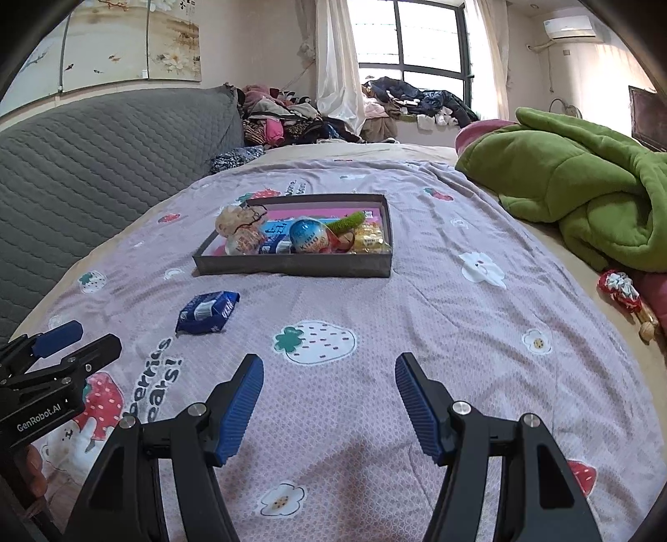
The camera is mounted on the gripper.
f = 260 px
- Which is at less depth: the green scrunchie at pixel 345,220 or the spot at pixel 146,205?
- the green scrunchie at pixel 345,220
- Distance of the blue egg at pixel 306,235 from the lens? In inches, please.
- 12.6 in
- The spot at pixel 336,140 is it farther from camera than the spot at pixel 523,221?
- yes
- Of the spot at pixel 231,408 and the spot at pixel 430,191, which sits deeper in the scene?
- the spot at pixel 430,191
